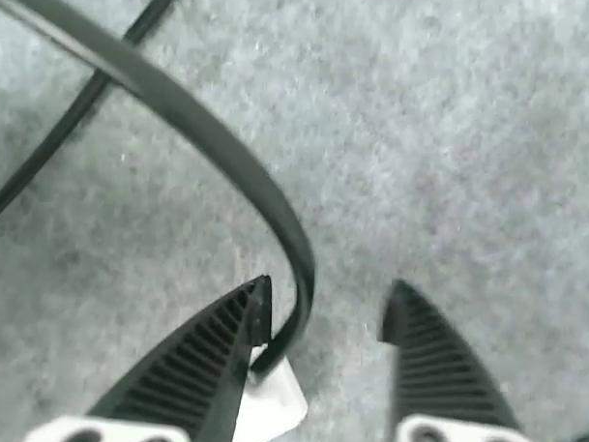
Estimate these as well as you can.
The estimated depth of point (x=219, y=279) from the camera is 175 mm.
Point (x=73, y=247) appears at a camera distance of 169 mm.
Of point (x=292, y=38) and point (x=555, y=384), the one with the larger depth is point (x=555, y=384).
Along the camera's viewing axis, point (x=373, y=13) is 166 mm out.
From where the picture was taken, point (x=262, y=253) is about 175 mm away.
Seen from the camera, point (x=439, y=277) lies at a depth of 183 mm.
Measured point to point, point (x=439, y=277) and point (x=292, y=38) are 112 mm apart.
